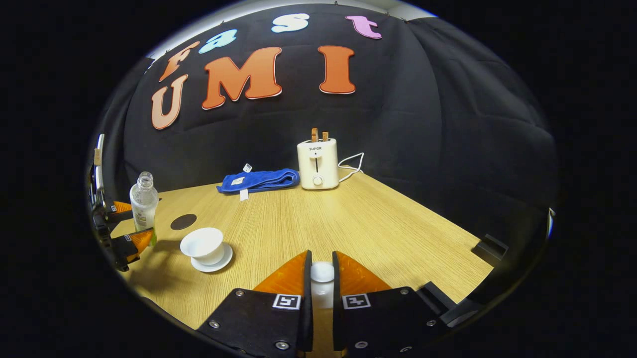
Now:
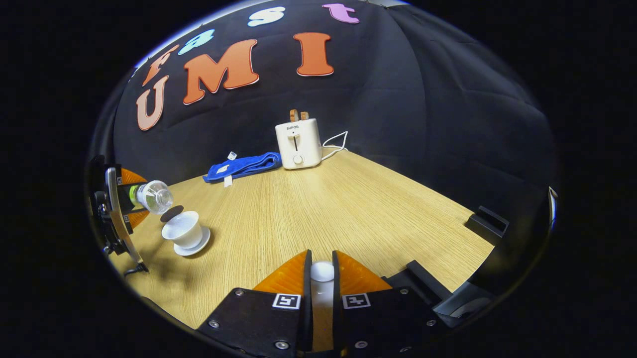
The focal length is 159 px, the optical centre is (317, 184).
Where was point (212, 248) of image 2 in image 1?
[234, 266]
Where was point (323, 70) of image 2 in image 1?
[345, 88]
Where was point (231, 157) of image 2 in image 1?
[246, 169]
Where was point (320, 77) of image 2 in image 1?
[342, 95]
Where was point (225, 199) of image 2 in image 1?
[243, 214]
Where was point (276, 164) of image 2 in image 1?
[295, 182]
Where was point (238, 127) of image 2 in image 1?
[257, 139]
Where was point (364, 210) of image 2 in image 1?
[385, 237]
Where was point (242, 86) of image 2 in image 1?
[264, 97]
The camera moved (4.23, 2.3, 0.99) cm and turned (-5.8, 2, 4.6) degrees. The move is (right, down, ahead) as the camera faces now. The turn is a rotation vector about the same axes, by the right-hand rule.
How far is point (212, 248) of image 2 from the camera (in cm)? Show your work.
Match in image 1: (234, 266)
Lens distortion: too large to triangulate
Depth by eye ≈ 20.2 cm
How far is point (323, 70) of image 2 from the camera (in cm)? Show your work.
Match in image 1: (345, 88)
Lens distortion: too large to triangulate
Depth by eye ≈ 57.7 cm
